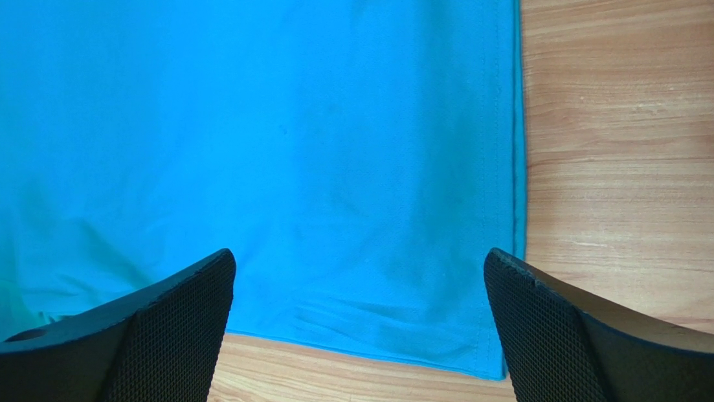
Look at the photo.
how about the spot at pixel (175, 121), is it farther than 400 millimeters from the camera No
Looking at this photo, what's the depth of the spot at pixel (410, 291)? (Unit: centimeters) 26.1
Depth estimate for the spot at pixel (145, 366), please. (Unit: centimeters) 9.0
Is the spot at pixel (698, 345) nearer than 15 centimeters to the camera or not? Yes
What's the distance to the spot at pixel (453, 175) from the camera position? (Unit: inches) 9.7
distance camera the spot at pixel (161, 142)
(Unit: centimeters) 32.5
